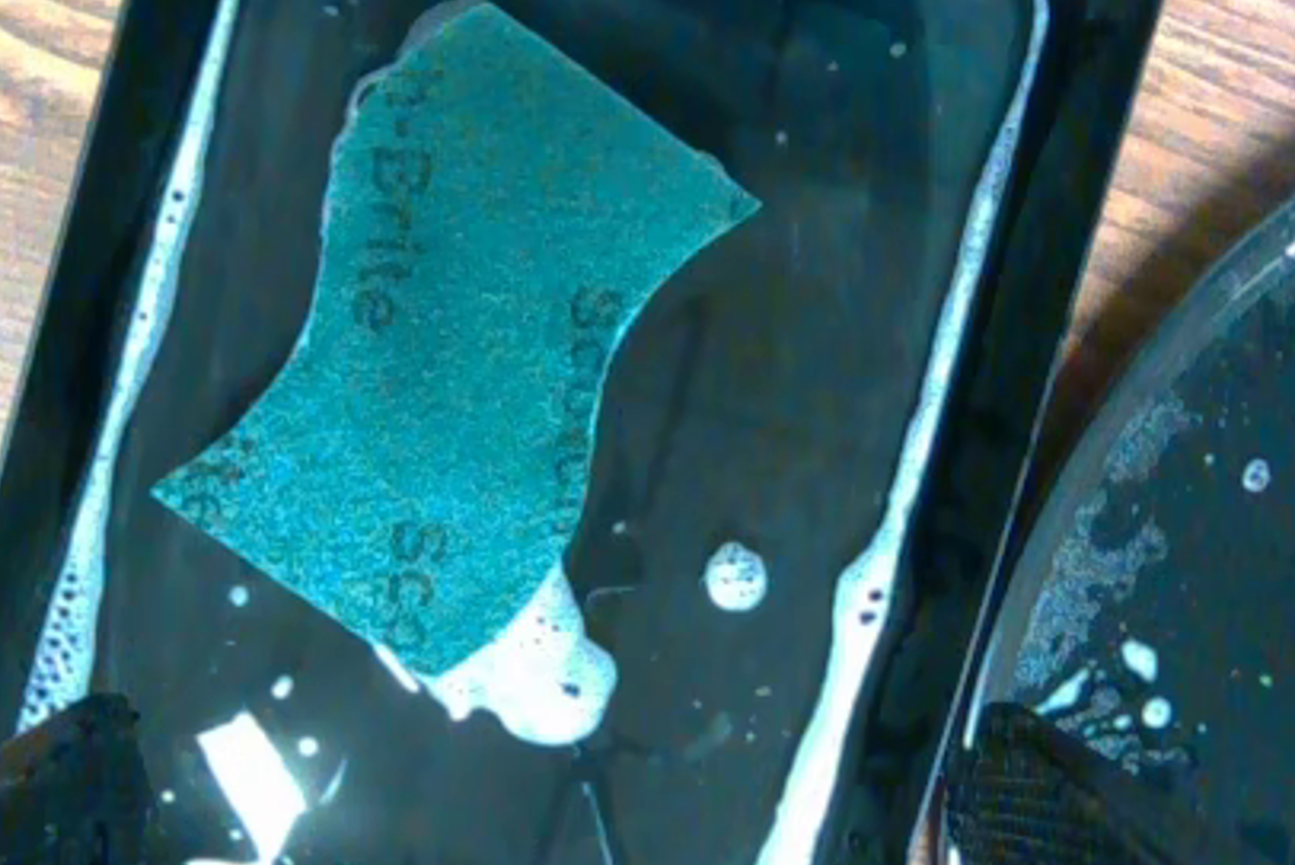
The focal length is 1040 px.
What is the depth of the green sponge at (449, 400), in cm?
20.1
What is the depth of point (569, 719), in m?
0.23
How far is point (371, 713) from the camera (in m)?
0.23
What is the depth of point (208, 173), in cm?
22.1
